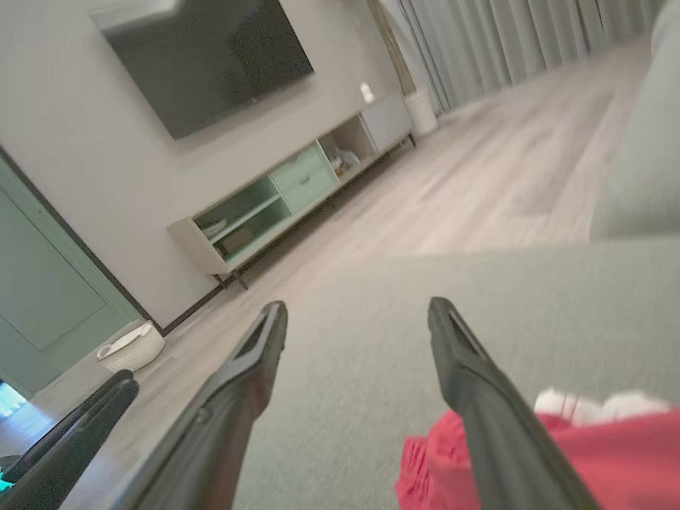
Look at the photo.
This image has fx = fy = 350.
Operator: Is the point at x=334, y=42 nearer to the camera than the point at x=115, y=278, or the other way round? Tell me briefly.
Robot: The point at x=115, y=278 is nearer the lens.
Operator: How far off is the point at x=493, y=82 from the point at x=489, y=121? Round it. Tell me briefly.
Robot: Estimated: 1.1 m.
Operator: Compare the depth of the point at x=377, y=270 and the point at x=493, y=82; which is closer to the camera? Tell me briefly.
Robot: The point at x=377, y=270 is closer.
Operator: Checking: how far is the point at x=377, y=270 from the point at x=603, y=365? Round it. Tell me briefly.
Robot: Around 0.3 m, point to point.
